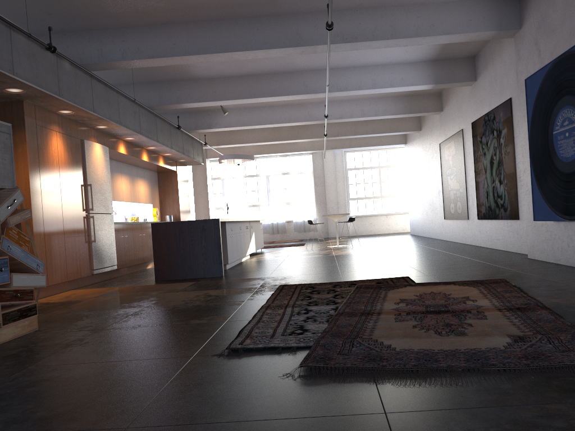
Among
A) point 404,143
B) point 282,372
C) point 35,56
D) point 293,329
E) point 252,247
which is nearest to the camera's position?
point 282,372

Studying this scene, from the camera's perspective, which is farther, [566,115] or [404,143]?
[404,143]

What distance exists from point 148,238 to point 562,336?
970cm

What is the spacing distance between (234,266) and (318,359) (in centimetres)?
728

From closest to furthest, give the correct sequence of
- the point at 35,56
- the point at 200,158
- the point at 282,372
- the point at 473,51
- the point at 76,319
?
1. the point at 282,372
2. the point at 76,319
3. the point at 35,56
4. the point at 473,51
5. the point at 200,158

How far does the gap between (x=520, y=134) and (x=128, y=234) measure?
748 cm

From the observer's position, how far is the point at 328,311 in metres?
4.32

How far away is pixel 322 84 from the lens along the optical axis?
1043 cm

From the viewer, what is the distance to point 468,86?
10.9m

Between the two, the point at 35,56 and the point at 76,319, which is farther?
the point at 35,56

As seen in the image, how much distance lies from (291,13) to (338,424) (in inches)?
270

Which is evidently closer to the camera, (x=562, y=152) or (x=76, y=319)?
(x=76, y=319)

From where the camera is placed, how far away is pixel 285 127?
16.3 m

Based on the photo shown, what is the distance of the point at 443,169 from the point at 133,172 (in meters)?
8.05

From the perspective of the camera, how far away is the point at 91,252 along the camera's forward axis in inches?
329

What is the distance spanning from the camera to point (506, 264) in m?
7.10

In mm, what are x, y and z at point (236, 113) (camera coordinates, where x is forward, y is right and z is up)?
(13413, -1945, 3043)

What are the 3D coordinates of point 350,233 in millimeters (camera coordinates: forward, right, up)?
(22013, 1859, -327)

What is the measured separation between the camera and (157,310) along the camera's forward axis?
520 cm

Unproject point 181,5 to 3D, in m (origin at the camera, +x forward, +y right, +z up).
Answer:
(6.99, -1.80, 3.11)

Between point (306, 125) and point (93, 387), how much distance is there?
14.2 meters

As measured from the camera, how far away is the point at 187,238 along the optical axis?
8219 millimetres

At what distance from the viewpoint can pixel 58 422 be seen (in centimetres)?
224
